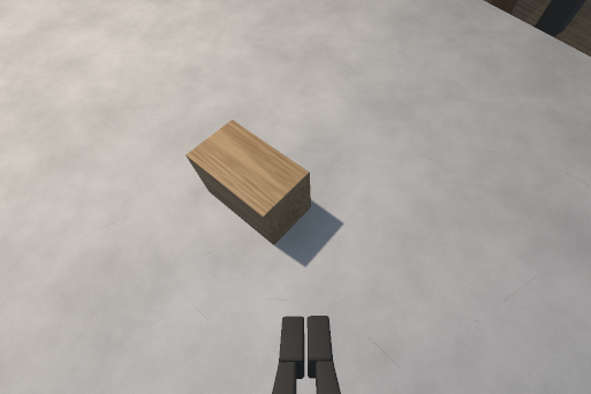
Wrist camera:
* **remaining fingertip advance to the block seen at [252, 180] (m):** 0.103
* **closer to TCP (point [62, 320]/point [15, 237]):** point [62, 320]
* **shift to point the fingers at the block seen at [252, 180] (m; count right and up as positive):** -0.033, 0.012
